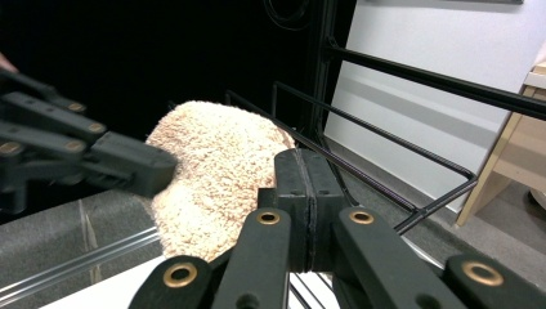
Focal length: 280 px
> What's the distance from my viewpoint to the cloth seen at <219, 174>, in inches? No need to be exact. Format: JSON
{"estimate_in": 6}
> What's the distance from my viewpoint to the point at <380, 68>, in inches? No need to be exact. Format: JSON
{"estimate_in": 41}
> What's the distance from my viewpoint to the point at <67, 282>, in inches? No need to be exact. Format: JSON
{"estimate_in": 40}
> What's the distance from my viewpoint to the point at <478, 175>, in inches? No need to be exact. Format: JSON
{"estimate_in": 44}
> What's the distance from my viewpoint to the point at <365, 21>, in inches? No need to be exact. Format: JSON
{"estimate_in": 53}
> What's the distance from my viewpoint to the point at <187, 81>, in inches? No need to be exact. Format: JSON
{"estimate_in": 46}
